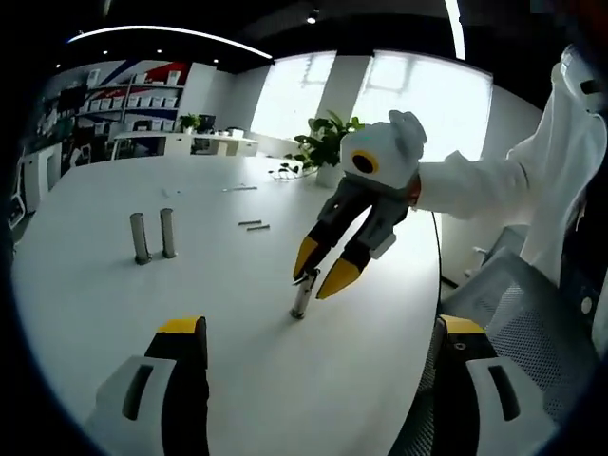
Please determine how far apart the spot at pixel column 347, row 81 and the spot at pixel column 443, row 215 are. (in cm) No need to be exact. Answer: 232 cm
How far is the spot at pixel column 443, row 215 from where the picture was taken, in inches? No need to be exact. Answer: 80 in
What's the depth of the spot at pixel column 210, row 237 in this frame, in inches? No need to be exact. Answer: 12 in
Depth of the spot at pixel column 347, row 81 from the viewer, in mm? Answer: 2360 mm
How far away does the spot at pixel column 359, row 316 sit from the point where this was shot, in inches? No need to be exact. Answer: 9 in
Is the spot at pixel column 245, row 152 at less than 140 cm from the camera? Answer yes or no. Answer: No
